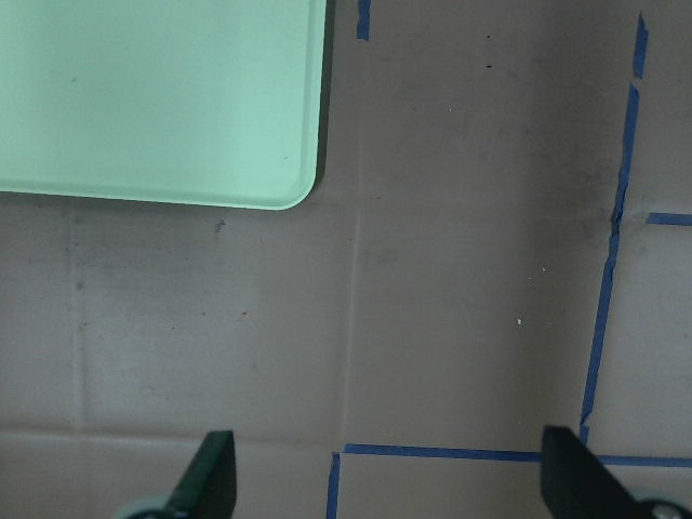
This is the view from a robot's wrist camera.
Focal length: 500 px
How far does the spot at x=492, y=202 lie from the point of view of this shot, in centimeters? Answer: Seen from the camera, the spot at x=492, y=202 lies at a depth of 44.4 cm.
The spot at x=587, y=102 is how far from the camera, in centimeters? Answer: The depth of the spot at x=587, y=102 is 43.0 cm.
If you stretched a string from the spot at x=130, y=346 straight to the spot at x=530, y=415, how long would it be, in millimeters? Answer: The segment joining the spot at x=130, y=346 and the spot at x=530, y=415 has a length of 379 mm.
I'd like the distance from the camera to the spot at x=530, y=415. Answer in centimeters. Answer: Relative to the camera, the spot at x=530, y=415 sits at a depth of 47.8 cm.
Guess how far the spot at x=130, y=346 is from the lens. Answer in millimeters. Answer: The estimated depth of the spot at x=130, y=346 from the camera is 460 mm.
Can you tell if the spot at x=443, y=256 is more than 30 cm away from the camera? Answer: Yes.
